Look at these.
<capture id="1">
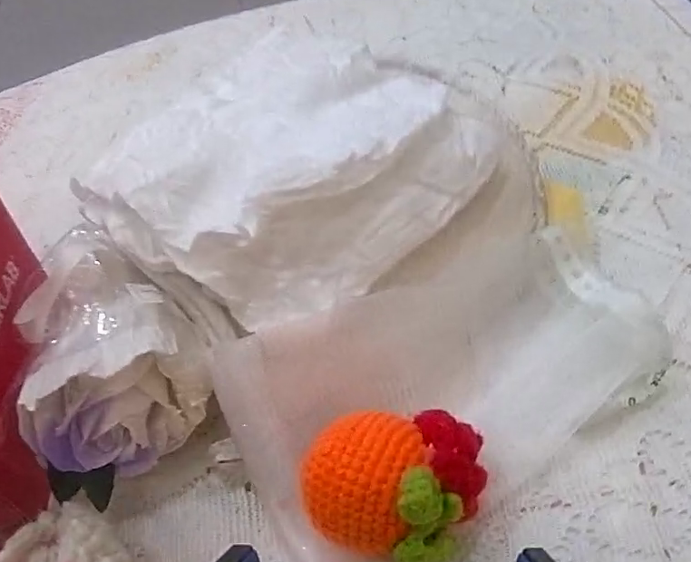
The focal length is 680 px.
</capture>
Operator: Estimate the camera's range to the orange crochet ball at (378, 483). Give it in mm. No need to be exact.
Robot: From the viewpoint of this photo, the orange crochet ball at (378, 483) is 172 mm away.
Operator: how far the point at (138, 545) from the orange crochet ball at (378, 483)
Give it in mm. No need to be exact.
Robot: The Euclidean distance from the point at (138, 545) to the orange crochet ball at (378, 483) measures 91 mm.
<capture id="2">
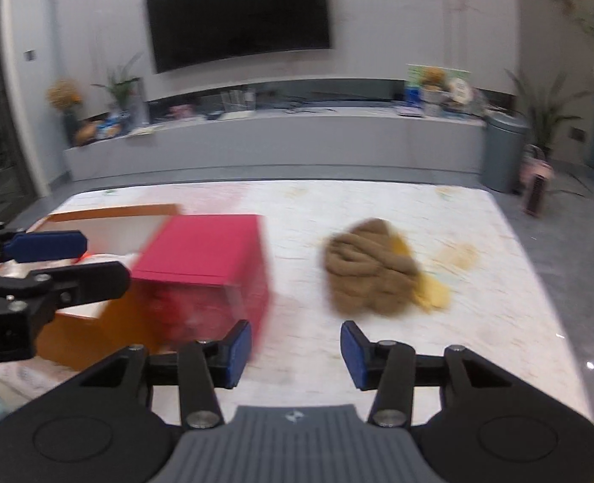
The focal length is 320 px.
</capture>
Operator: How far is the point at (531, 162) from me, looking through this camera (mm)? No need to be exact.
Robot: In this image, the depth of the point at (531, 162) is roughly 1318 mm.
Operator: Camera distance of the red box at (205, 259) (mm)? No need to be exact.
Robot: From the lens, the red box at (205, 259) is about 285 mm away.
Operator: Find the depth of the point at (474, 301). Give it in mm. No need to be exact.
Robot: The point at (474, 301) lies at roughly 353 mm from the camera.
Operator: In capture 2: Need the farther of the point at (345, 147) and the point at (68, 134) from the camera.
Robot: Between the point at (345, 147) and the point at (68, 134), the object deeper in the scene is the point at (68, 134).
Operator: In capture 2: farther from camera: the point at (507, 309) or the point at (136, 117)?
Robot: Between the point at (136, 117) and the point at (507, 309), the one that lies farther from the camera is the point at (136, 117).
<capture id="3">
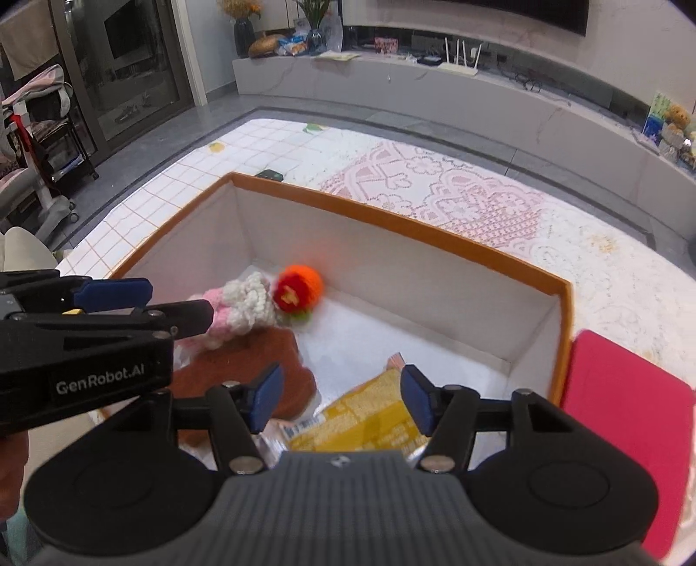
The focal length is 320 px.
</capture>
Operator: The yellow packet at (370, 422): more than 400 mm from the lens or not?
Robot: No
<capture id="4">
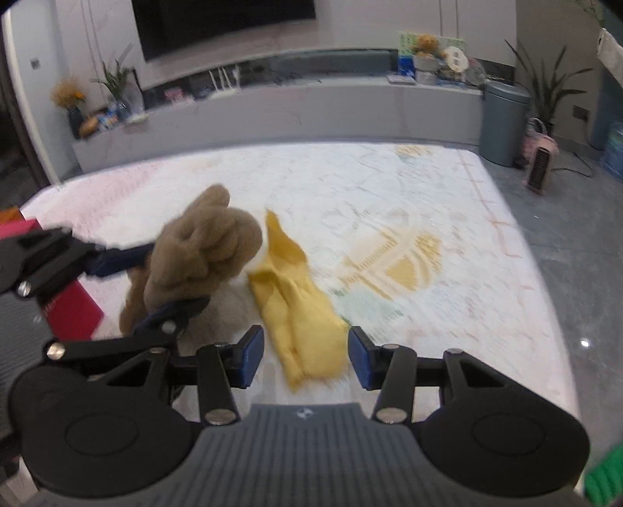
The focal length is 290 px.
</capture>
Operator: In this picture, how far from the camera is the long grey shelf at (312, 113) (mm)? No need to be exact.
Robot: From where the picture was taken, the long grey shelf at (312, 113) is about 1369 mm away.
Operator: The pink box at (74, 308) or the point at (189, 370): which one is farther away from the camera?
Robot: Comparing the pink box at (74, 308) with the point at (189, 370), the object at greater depth is the pink box at (74, 308).
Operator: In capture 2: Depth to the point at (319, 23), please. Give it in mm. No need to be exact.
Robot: The distance from the camera to the point at (319, 23) is 1410 mm.
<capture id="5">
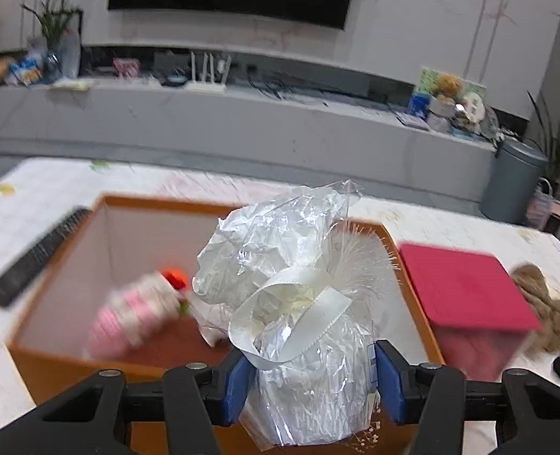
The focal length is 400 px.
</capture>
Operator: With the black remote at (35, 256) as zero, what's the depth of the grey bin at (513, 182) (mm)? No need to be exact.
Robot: The range offset of the grey bin at (513, 182) beyond the black remote at (35, 256) is 1169 mm.
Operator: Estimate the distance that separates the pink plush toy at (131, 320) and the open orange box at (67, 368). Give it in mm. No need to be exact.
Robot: Measured in 3D, the distance from the pink plush toy at (131, 320) to the open orange box at (67, 368) is 94 mm.
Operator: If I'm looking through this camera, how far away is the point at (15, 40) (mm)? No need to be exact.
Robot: Along the camera's viewing axis, the point at (15, 40) is 1686 mm out.
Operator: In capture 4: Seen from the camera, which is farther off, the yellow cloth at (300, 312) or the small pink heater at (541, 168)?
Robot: From the camera's viewpoint, the farther of the yellow cloth at (300, 312) and the small pink heater at (541, 168) is the small pink heater.
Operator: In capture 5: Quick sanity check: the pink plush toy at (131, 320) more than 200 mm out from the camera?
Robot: Yes
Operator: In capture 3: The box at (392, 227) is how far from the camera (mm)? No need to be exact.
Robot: The z-distance from the camera to the box at (392, 227) is 220 mm.
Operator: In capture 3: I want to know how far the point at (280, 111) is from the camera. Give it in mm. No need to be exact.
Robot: The point at (280, 111) appears at a camera distance of 1642 mm.
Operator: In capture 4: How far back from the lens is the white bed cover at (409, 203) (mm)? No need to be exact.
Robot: The camera sees the white bed cover at (409, 203) at a depth of 278 mm.
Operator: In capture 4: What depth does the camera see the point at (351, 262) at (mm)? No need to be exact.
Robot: The range from the camera to the point at (351, 262) is 230 mm.
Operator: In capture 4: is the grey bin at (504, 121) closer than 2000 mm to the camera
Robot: Yes
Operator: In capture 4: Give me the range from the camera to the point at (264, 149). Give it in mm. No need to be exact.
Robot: Along the camera's viewing axis, the point at (264, 149) is 417 mm out.
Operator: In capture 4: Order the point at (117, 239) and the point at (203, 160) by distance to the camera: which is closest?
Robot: Of the point at (117, 239) and the point at (203, 160), the lower depth value goes to the point at (117, 239).
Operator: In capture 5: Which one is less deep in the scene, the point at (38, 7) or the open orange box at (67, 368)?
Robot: Out of the point at (38, 7) and the open orange box at (67, 368), closest to the camera is the open orange box at (67, 368).
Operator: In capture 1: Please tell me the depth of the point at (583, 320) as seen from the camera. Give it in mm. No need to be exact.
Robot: From the look of it, the point at (583, 320) is 227 mm from the camera.
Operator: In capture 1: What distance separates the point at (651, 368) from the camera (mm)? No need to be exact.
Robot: The distance from the camera to the point at (651, 368) is 208 mm.
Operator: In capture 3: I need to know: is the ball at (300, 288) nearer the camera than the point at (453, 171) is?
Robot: Yes
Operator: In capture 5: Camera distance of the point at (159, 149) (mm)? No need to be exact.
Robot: From where the picture was taken, the point at (159, 149) is about 1800 mm away.
